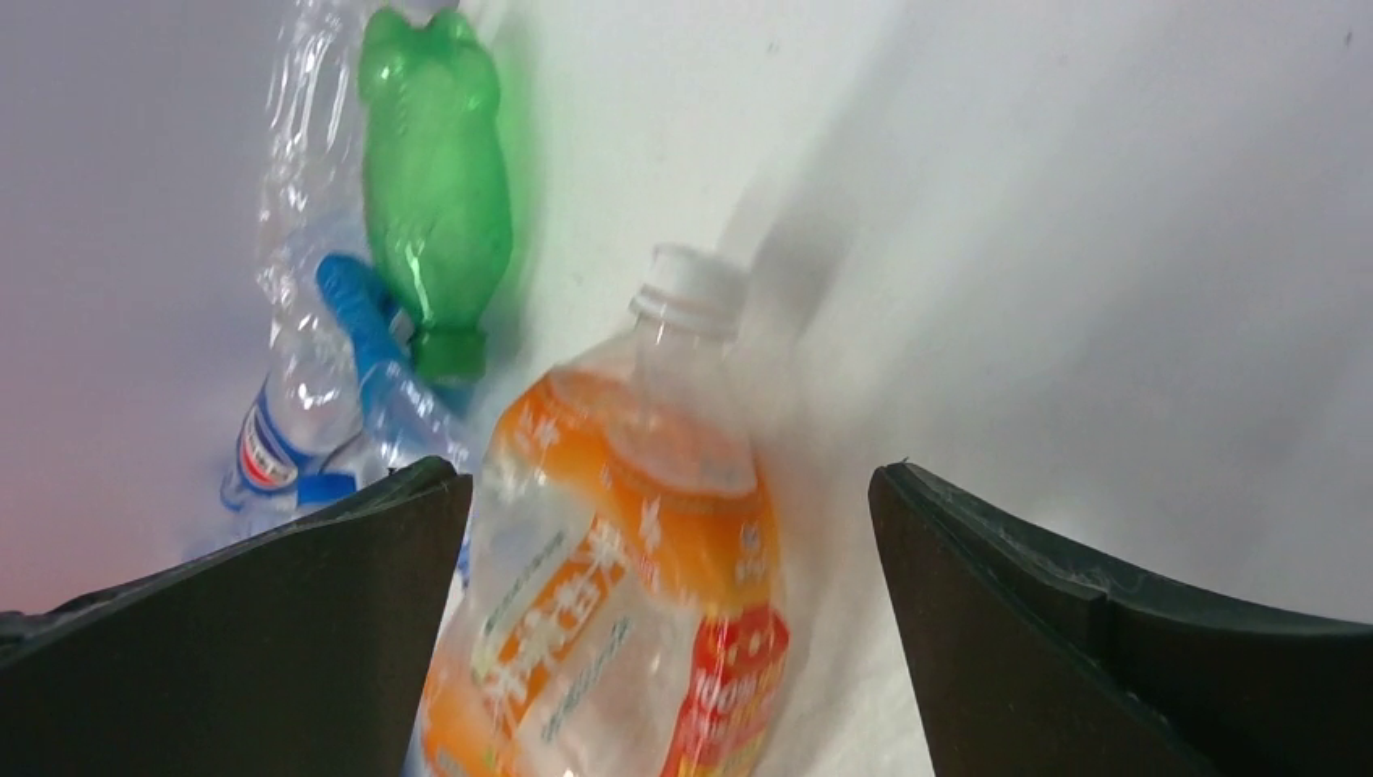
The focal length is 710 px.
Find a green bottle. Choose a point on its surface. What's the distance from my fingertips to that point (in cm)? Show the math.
Where the fingertips would meet: at (667, 474), depth ~ 14.9 cm
Green bottle: at (436, 186), depth ~ 29.3 cm
Ahead = object depth - fingertip depth = 29.3 - 14.9 = 14.4 cm
Right of the fingertips ~ -9.9 cm
Down from the fingertips ~ -10.2 cm
Straight-line distance = sqrt(ahead**2 + right**2 + down**2) = sqrt(14.4**2 + (-9.9)**2 + (-10.2)**2) = 20.2 cm
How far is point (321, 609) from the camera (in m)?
0.090
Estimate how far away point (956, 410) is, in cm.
18.9
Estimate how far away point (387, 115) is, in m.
0.297
